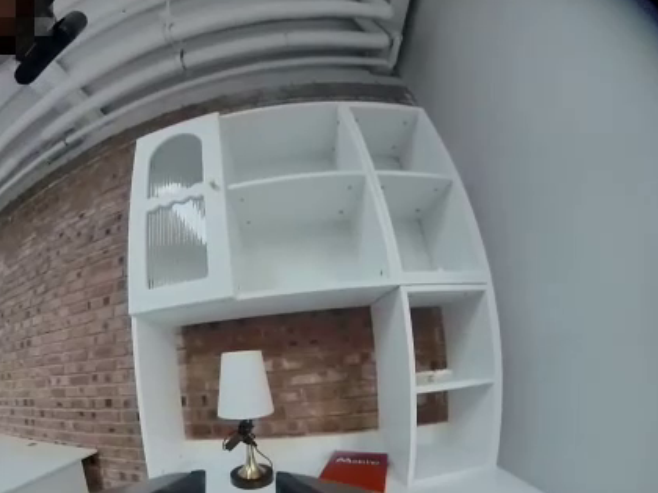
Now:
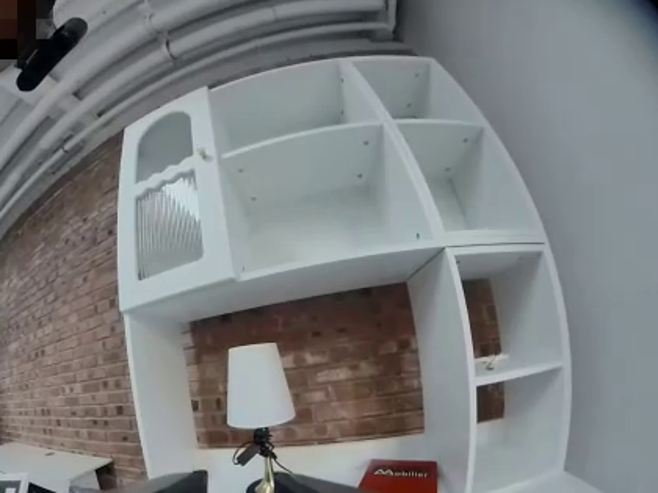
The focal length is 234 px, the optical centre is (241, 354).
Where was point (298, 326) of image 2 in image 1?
[277, 336]
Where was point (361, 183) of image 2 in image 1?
[342, 218]
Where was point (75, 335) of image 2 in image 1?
[66, 329]
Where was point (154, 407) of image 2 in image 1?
[152, 400]
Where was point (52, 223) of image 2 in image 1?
[46, 214]
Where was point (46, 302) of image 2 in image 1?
[35, 293]
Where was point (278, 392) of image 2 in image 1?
[262, 393]
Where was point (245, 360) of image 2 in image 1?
[235, 365]
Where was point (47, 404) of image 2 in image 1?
[31, 395]
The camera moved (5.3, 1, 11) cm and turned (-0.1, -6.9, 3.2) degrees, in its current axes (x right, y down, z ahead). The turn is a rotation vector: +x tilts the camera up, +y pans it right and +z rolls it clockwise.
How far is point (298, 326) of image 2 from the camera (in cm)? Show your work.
Match in image 1: (277, 336)
Lens distortion: small
Without the rotation = (277, 336) rotated by (0.1, 6.9, -3.2) degrees = (305, 332)
Shift in x = 305 − 298 = 7 px, too small to triangulate
Estimated depth ≈ 71.7 cm
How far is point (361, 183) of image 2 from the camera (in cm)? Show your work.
Match in image 1: (342, 218)
Lens distortion: too large to triangulate
Estimated depth ≈ 57.0 cm
